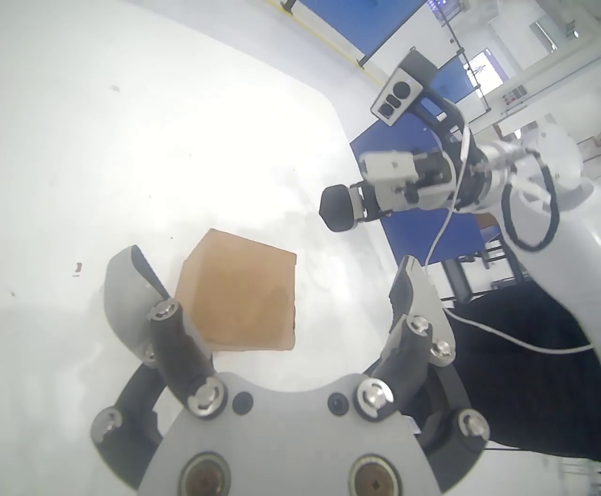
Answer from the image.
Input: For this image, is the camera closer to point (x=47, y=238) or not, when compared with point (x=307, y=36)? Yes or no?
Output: yes
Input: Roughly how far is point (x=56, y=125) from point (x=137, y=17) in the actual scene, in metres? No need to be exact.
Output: about 0.23 metres
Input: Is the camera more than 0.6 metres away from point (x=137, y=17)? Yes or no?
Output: no
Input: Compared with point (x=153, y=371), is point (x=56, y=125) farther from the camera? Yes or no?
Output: yes
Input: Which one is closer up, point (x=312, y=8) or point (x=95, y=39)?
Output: point (x=95, y=39)
